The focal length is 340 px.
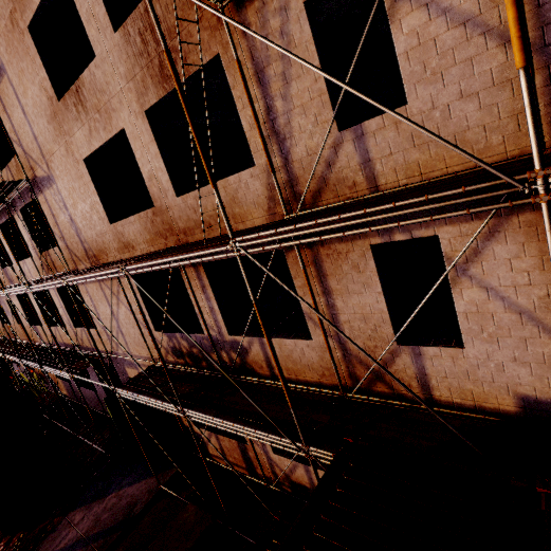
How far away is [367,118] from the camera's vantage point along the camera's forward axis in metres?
9.28

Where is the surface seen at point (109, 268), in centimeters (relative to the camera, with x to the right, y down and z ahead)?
(-439, -22, 916)

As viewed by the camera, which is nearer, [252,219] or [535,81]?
[535,81]

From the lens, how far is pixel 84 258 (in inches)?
542

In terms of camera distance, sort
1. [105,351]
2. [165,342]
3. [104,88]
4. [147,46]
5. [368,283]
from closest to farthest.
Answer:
[368,283] < [147,46] < [104,88] < [165,342] < [105,351]

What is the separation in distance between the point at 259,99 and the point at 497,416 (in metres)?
6.95

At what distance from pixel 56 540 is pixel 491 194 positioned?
16.4 m

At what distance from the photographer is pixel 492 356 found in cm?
538

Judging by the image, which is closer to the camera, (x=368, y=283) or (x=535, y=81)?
(x=535, y=81)

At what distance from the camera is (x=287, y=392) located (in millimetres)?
6082

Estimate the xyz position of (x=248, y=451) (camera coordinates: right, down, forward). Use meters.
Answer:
(-0.88, 5.70, 11.51)

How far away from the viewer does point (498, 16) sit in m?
3.72

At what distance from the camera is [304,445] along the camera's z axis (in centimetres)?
637

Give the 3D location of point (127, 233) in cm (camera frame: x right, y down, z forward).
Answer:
(-472, -137, 1093)

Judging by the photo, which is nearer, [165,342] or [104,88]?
[104,88]

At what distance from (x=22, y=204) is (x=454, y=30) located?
1804 cm

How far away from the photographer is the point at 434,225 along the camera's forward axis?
5120 millimetres

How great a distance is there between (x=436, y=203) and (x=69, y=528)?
16.0 meters

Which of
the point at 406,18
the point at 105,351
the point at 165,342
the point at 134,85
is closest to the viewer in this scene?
the point at 406,18

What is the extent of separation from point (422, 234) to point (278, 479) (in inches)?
351

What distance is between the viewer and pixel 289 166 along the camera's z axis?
6.29 metres

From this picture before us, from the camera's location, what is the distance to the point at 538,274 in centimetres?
453

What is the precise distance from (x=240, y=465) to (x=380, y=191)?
1094cm
